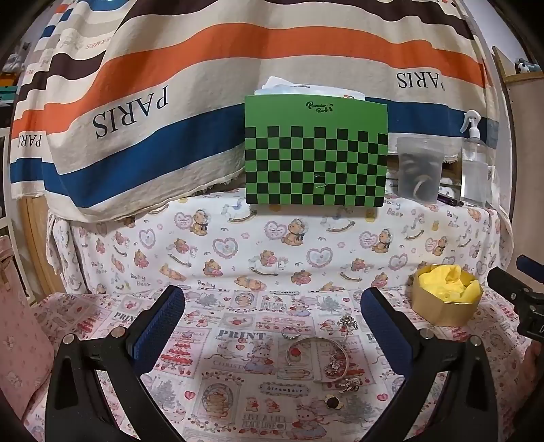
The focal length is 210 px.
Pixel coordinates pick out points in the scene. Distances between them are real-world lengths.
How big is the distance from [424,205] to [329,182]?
0.569 ft

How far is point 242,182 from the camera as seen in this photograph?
34.9cm

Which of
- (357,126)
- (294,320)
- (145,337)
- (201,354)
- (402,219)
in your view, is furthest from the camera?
(402,219)

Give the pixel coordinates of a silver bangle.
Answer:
(315,354)

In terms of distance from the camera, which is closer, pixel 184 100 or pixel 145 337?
pixel 145 337

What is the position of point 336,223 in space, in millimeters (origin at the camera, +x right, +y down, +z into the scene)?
(89, -4, 271)

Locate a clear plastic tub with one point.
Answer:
[420, 170]

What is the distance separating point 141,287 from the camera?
31.4cm

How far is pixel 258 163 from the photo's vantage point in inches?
9.14

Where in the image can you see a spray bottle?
(476, 163)

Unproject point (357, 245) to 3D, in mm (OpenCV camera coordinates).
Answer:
(122, 26, 277)

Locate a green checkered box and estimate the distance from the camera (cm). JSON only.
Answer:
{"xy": [316, 163], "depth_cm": 22.7}

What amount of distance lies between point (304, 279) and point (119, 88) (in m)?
0.391

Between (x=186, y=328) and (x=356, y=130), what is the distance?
31.2 cm

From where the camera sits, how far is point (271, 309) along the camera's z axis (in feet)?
0.866

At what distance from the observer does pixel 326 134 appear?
0.214 meters

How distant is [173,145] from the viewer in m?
0.243

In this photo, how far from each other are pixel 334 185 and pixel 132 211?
289mm

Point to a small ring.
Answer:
(289,333)

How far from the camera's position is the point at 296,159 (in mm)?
227

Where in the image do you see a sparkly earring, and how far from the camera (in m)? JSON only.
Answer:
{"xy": [347, 322], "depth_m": 0.234}

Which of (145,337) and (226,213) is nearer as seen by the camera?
(145,337)

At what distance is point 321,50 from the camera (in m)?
0.255
